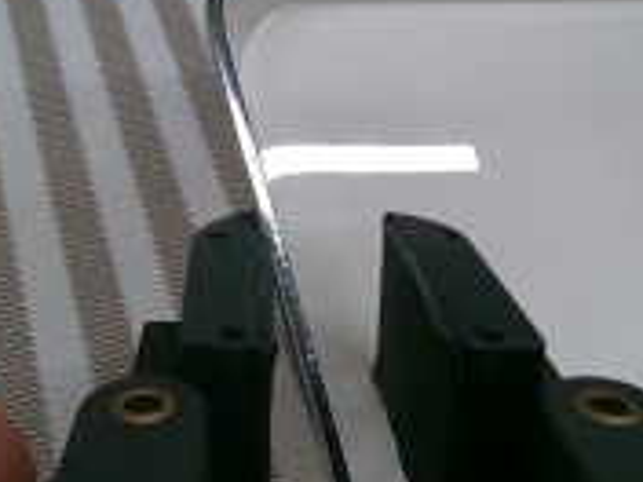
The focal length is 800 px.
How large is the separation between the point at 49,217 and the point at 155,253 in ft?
0.094

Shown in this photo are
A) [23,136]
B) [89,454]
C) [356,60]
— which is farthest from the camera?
[23,136]

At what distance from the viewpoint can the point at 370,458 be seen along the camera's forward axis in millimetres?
121

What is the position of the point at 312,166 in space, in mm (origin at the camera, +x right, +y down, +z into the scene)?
(-2, -15, 161)

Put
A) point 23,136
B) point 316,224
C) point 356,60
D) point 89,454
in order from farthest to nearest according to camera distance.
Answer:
point 23,136, point 356,60, point 316,224, point 89,454

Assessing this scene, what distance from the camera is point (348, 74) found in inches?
6.76

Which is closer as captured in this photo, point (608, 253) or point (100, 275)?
point (608, 253)

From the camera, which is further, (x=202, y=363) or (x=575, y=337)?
(x=575, y=337)

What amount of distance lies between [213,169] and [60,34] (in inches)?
2.64

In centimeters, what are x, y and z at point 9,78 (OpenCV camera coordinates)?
(-9.0, -4.7, 22.1)

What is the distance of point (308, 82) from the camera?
16.9 centimetres

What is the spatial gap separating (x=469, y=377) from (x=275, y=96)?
10.3 cm

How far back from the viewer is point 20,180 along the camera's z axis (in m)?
0.202

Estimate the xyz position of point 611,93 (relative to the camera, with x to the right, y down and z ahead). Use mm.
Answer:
(66, -34, 186)

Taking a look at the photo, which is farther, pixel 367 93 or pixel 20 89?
pixel 20 89

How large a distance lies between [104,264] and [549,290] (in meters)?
0.105

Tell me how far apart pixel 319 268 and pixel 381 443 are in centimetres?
3.6

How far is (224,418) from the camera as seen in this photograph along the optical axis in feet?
0.251

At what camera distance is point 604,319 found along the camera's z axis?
0.521ft

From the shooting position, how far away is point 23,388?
0.172 metres

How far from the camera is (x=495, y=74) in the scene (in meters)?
0.182

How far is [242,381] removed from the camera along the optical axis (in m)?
0.076

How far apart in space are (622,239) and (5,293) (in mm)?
139
